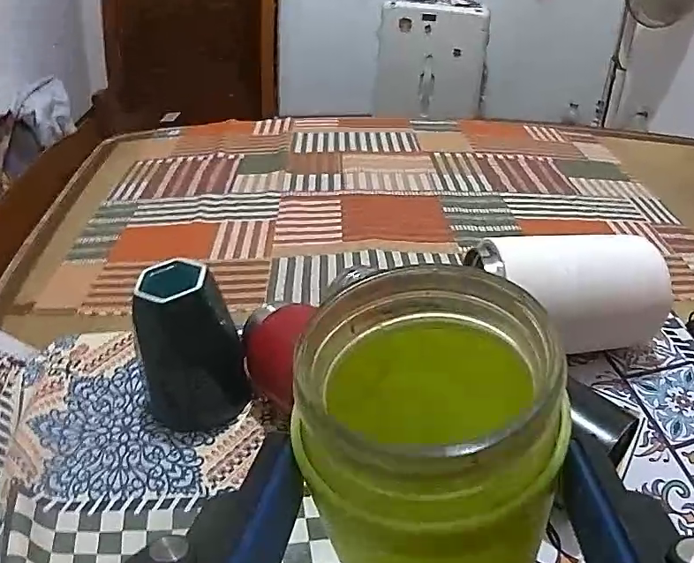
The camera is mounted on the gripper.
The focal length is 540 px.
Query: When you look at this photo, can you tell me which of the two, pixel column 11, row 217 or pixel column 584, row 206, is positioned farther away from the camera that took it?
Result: Pixel column 584, row 206
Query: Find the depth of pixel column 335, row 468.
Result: About 9.9 centimetres
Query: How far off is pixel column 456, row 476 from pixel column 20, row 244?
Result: About 97.8 centimetres
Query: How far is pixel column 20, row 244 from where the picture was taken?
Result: About 84.7 centimetres
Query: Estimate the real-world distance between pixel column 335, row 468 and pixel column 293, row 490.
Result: About 1.4 centimetres
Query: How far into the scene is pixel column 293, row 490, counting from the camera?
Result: About 10.6 centimetres
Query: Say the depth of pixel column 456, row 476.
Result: About 8.8 centimetres
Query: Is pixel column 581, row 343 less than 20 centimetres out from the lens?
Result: No
